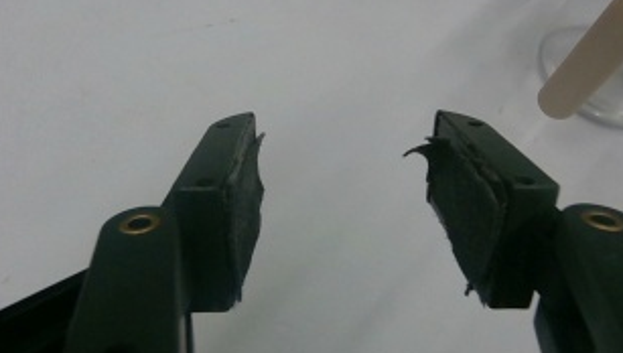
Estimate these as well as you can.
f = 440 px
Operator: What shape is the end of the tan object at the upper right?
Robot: The end of the tan object is rounded.
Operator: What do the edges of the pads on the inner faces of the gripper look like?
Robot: Ragged and torn
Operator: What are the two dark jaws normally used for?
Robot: Gripping and holding objects
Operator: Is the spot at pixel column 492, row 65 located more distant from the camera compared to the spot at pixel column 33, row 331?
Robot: Yep.
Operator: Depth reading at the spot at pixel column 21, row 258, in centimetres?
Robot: 18.1 cm.
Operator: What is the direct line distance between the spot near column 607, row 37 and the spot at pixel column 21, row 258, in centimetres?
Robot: 24.3 cm.
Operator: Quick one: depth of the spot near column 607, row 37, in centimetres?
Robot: 15.7 cm.
